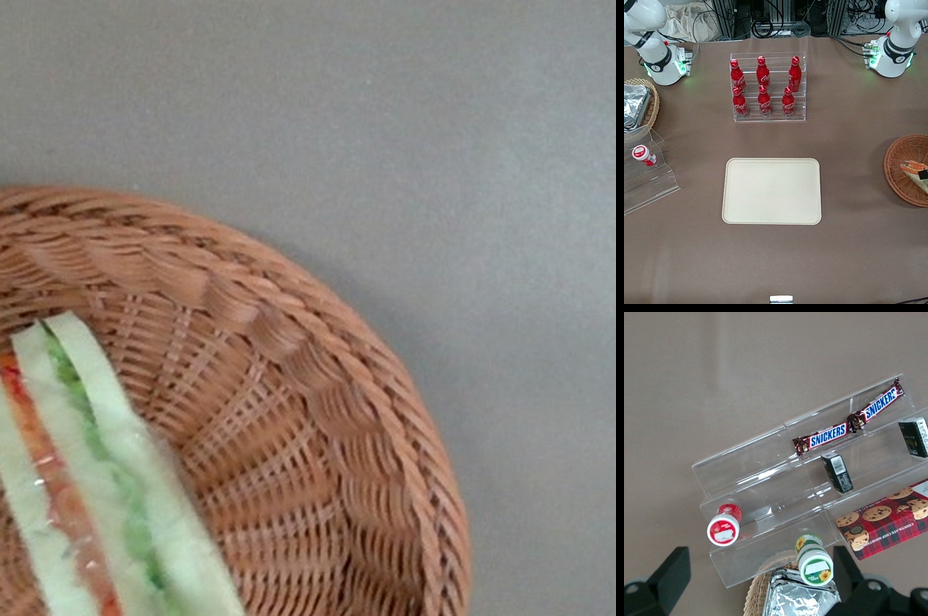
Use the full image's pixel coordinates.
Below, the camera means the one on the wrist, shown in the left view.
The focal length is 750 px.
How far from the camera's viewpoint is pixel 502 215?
0.986 feet

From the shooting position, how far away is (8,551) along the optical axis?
11.50 inches

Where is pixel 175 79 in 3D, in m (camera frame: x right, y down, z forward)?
(-0.050, -0.085, 0.284)

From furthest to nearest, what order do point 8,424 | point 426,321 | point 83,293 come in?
point 426,321, point 83,293, point 8,424

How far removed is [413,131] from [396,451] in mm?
121

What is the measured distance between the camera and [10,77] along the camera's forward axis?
279 millimetres

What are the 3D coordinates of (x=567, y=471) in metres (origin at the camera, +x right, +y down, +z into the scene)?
(0.105, 0.068, 0.318)

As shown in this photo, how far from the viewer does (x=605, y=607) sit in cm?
32.9

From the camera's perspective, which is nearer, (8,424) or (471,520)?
(8,424)

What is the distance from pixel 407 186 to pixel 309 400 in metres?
0.089

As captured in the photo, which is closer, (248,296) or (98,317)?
(248,296)

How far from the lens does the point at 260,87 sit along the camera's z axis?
28.7cm

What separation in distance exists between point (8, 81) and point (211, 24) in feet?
0.263

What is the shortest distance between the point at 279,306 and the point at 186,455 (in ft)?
0.274

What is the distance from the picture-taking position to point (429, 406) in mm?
309

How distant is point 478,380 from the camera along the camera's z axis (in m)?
0.309

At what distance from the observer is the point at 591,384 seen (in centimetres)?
31.3
